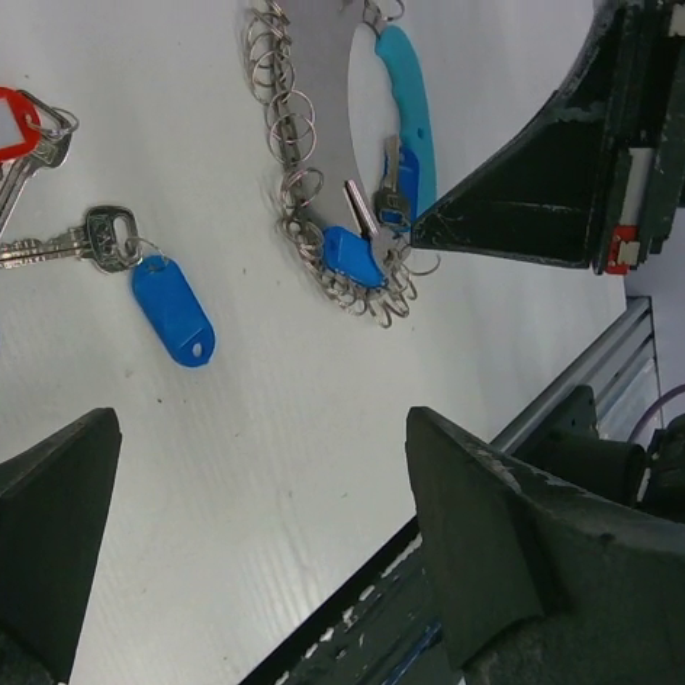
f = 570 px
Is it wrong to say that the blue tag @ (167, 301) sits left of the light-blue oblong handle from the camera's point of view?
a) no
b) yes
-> a)
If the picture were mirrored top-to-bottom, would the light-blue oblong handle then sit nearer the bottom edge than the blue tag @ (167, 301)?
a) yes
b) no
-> a)
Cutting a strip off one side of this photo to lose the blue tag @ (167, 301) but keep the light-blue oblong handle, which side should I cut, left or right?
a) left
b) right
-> a)
